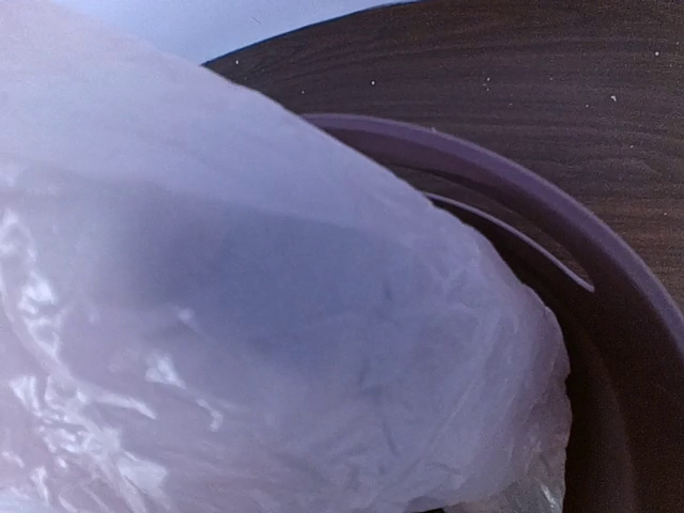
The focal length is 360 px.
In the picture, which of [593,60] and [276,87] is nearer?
[593,60]

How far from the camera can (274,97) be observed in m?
0.504

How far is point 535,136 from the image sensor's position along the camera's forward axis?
30.9cm

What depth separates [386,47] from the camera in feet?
1.355

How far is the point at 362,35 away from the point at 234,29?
25.9 cm

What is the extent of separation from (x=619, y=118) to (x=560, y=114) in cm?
6.2

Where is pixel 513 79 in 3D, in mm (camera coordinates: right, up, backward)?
(176, 185, -326)

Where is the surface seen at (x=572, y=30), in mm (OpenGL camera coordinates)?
(247, 246, -292)

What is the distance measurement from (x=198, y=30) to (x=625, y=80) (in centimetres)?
66.4

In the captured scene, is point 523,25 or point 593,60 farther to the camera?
point 523,25

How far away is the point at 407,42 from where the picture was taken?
1.305 feet

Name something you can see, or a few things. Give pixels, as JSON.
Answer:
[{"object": "bag", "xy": [268, 322]}]

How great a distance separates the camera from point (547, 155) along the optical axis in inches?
11.89

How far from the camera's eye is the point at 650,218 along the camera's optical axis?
0.804ft

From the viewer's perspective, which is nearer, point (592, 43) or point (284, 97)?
point (592, 43)

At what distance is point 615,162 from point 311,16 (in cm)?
46.8

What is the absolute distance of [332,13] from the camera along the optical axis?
1.525ft

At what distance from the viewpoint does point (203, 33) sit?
548 mm
